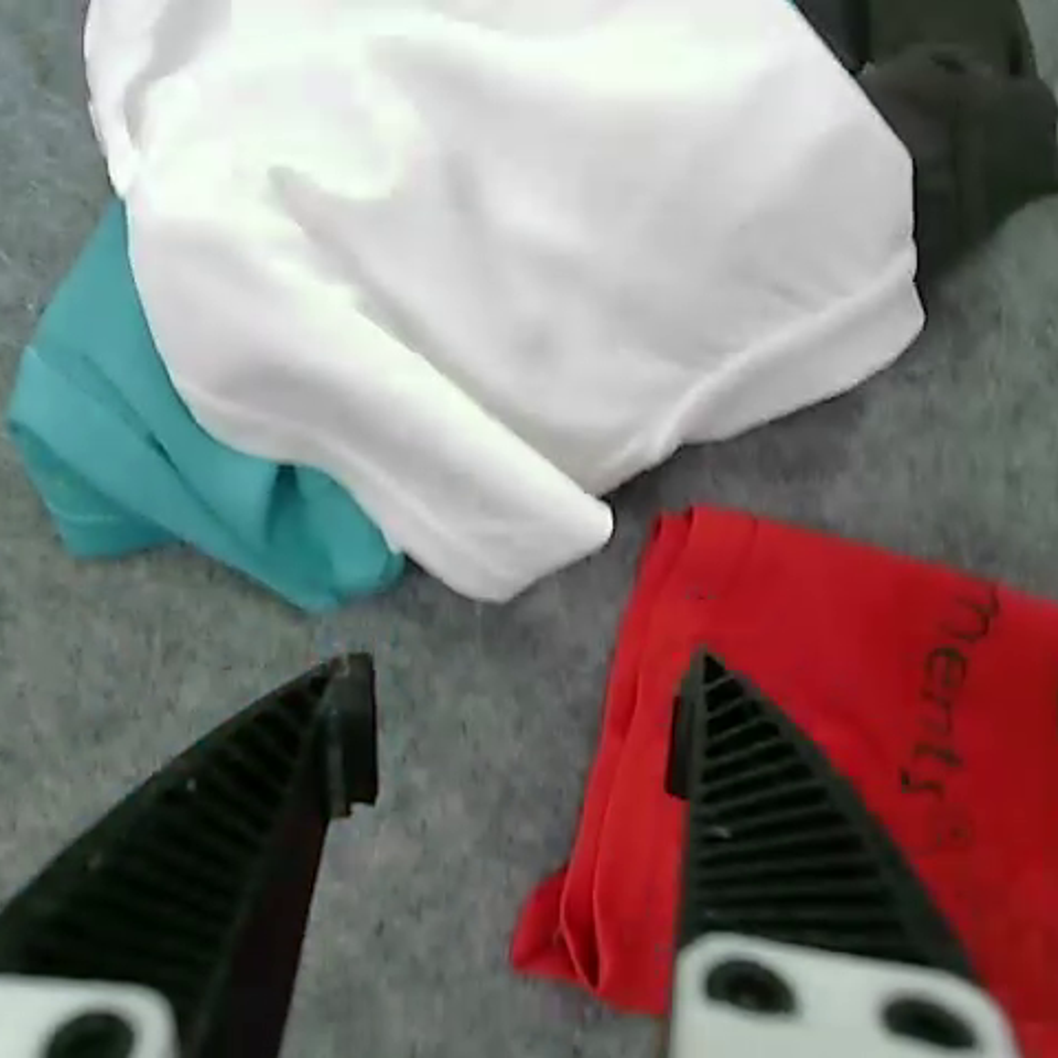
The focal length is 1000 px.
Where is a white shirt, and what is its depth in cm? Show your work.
Position in the image: (466, 263)
Endpoints: (144, 299), (918, 299)
Size in the image = 918 − 144 = 774 px
Physical size ≈ 18.3 cm
Depth = focal length × physical size ÷ size in the image = 1000 × 18.3 ÷ 774 = 23.6 cm
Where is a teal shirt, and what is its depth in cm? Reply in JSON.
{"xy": [122, 463], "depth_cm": 24.9}
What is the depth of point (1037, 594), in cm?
28.8
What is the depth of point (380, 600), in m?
0.286
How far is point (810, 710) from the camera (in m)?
0.268
